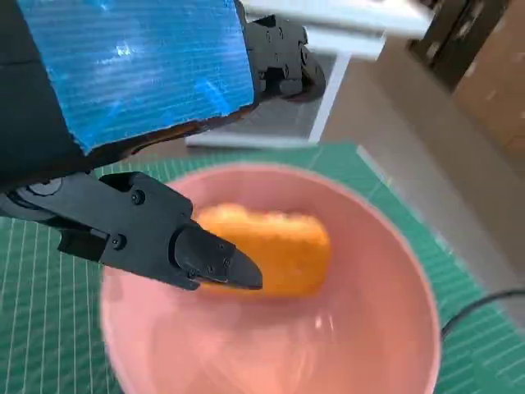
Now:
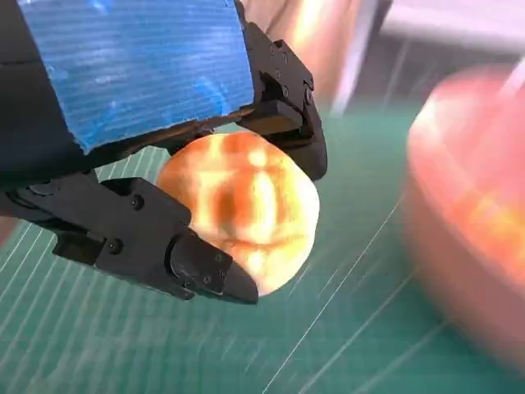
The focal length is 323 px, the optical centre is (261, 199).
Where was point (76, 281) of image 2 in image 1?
out of view
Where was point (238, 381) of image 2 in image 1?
out of view
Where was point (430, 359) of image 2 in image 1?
out of view
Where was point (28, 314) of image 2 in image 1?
out of view
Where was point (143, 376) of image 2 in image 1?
out of view
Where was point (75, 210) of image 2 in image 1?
on the gripper
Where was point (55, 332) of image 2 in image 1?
out of view
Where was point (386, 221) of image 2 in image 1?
hidden
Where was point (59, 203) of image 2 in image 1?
on the gripper
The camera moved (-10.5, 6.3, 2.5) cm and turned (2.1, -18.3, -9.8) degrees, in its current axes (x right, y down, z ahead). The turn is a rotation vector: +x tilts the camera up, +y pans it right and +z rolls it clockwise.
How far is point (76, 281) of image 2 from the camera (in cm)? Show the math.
In image 1: out of view, so can't triangulate
Estimated depth ~ 20.0 cm
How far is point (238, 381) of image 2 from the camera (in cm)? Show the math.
In image 1: out of view, so can't triangulate
Estimated depth ~ 16.7 cm
